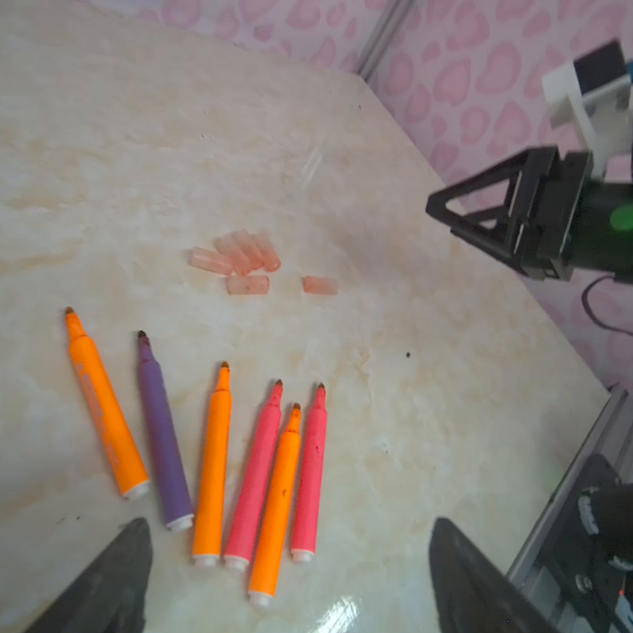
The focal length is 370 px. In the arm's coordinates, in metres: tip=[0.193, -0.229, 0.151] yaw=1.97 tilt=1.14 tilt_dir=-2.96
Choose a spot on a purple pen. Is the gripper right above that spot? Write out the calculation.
Purple pen: pixel (178, 513)
Going straight down, the gripper lands at: (165, 581)
Offset right in the image ≈ -0.001 m
Offset up in the image ≈ 0.030 m
Image right, in the arm's axes = (cos(yaw), sin(yaw)) = (cos(1.97), sin(1.97)) = (-0.389, 0.921)
Image up, in the arm's axes = (-sin(yaw), cos(yaw)) = (-0.921, -0.389)
Move = offset right · image right + offset up · image up = -0.001 · (-0.389, 0.921) + 0.030 · (-0.921, -0.389) = (-0.027, -0.013) m
Target = tip + move = (0.193, -0.229) + (-0.027, -0.013) = (0.166, -0.242) m
Length of the move = √((-0.027)² + (-0.013)²) = 0.030 m
Lined up (within 0.02 m)? 0.030 ≥ 0.02, so no
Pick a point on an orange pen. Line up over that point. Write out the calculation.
Orange pen: pixel (131, 474)
Going straight down, the gripper lands at: (165, 581)
Offset right in the image ≈ -0.030 m
Offset up in the image ≈ 0.046 m
Image right, in the arm's axes = (cos(yaw), sin(yaw)) = (cos(1.97), sin(1.97)) = (-0.389, 0.921)
Image up, in the arm's axes = (-sin(yaw), cos(yaw)) = (-0.921, -0.389)
Move = offset right · image right + offset up · image up = -0.030 · (-0.389, 0.921) + 0.046 · (-0.921, -0.389) = (-0.031, -0.046) m
Target = tip + move = (0.193, -0.229) + (-0.031, -0.046) = (0.162, -0.275) m
Length of the move = √((-0.031)² + (-0.046)²) = 0.055 m
Lined up already (within 0.02 m)? 0.055 ≥ 0.02, so no
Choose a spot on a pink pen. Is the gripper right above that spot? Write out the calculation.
Pink pen: pixel (255, 483)
Going straight down, the gripper lands at: (165, 581)
Offset right in the image ≈ 0.045 m
Offset up in the image ≈ 0.050 m
Image right, in the arm's axes = (cos(yaw), sin(yaw)) = (cos(1.97), sin(1.97)) = (-0.389, 0.921)
Image up, in the arm's axes = (-sin(yaw), cos(yaw)) = (-0.921, -0.389)
Move = offset right · image right + offset up · image up = 0.045 · (-0.389, 0.921) + 0.050 · (-0.921, -0.389) = (-0.064, 0.022) m
Target = tip + move = (0.193, -0.229) + (-0.064, 0.022) = (0.129, -0.207) m
Length of the move = √((-0.064)² + 0.022²) = 0.068 m
Lined up (within 0.02 m)? 0.068 ≥ 0.02, so no
